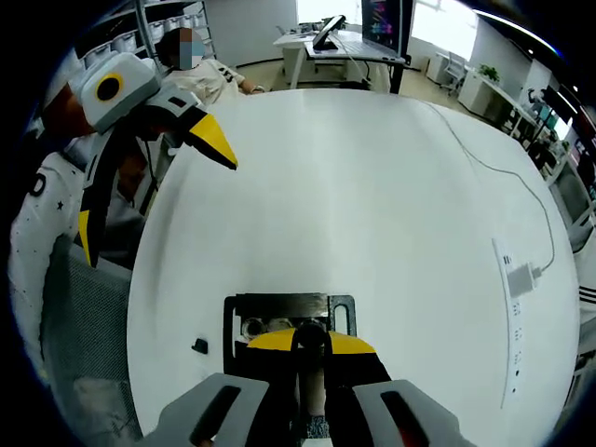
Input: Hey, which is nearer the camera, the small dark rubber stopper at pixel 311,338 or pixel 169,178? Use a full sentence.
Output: Of the small dark rubber stopper at pixel 311,338 and pixel 169,178, nearest the camera position is the small dark rubber stopper at pixel 311,338.
